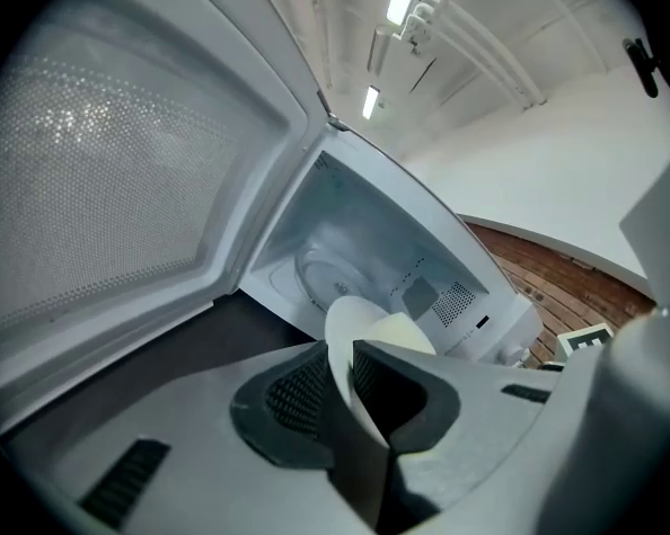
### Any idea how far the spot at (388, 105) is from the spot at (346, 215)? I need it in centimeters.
371.7cm

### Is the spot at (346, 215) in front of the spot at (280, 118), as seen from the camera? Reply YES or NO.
NO

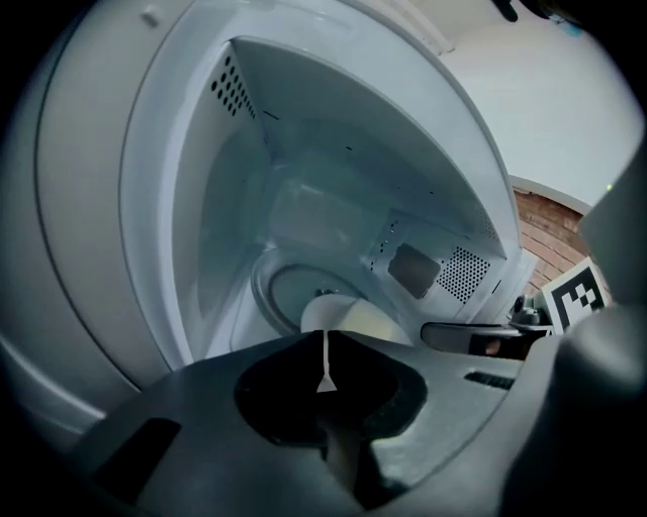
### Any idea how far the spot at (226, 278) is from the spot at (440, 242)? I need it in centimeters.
31.6cm

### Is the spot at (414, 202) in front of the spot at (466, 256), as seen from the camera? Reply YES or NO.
NO

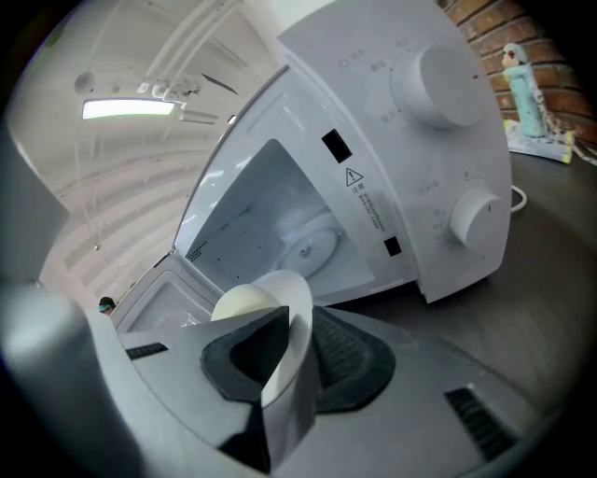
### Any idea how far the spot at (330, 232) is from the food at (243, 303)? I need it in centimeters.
23.5cm

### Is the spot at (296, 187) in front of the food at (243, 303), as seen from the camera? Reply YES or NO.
NO

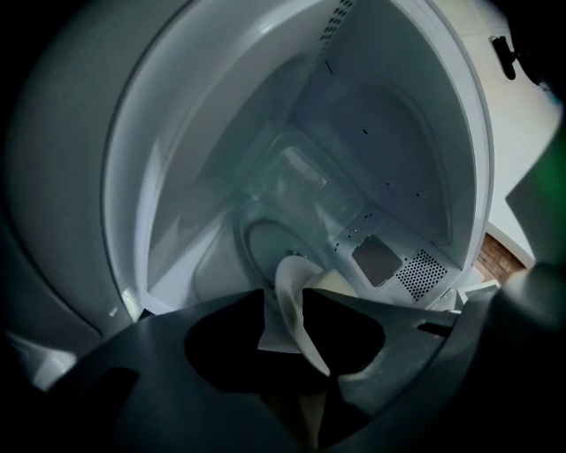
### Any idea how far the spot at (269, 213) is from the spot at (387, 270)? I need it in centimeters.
25.2cm

